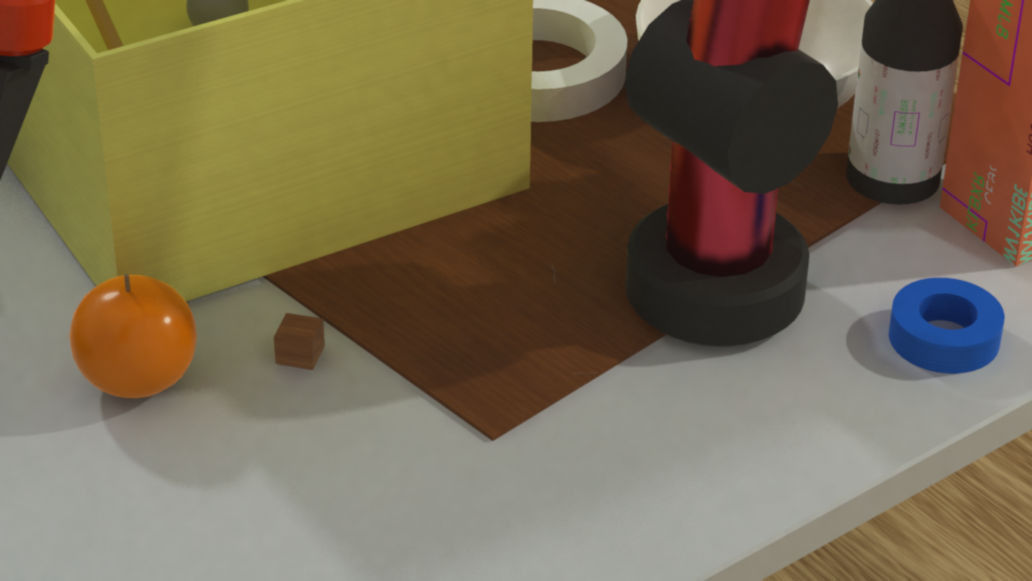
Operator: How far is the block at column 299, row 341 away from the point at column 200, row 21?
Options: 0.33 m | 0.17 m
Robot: 0.33 m
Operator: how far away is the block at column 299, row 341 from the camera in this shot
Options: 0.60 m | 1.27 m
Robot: 1.27 m
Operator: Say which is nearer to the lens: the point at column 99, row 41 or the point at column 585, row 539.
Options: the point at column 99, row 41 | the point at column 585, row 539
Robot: the point at column 585, row 539
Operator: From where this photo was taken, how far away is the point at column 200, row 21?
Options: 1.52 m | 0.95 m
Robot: 1.52 m
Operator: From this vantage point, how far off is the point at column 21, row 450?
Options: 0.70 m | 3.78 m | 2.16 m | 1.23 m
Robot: 1.23 m
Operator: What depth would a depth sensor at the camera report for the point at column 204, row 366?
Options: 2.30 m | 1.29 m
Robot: 1.29 m
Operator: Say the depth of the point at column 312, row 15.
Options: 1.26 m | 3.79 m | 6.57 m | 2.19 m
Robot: 1.26 m
